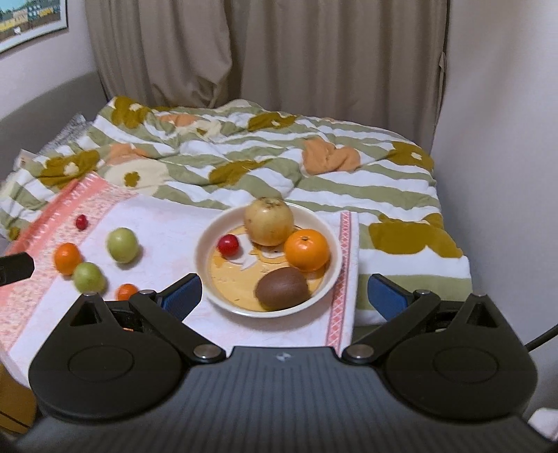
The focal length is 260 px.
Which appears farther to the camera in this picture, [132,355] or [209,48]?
[209,48]

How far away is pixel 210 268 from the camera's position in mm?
348

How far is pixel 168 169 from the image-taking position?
856 mm

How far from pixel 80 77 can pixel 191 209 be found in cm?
159.8

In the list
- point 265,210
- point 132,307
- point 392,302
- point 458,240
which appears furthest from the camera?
point 458,240

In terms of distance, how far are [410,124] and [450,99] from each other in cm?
36.0

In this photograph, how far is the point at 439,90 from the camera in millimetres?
980

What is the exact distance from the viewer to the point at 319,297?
28.4 cm

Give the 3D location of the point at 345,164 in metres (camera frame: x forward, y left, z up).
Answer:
(0.895, -0.222, 0.178)

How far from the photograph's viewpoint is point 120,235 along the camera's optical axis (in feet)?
1.10

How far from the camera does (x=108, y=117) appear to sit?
3.427ft

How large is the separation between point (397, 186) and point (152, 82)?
1.45m

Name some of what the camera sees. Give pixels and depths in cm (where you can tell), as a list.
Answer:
- cream plate (209, 244): 36.8 cm
- pink-white towel (167, 227): 41.9 cm
- wall (506, 139)
- red cherry tomato (227, 245): 35.5 cm
- brown kiwi (281, 288): 28.6 cm
- striped green-and-white duvet (279, 157): 86.7 cm

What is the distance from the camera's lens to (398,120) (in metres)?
1.29

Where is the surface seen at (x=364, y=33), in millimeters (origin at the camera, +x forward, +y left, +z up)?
(1011, -405, 890)

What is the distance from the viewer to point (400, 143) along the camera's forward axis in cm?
102.7

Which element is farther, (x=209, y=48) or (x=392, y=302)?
(x=209, y=48)

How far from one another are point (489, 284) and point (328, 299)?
0.61 meters
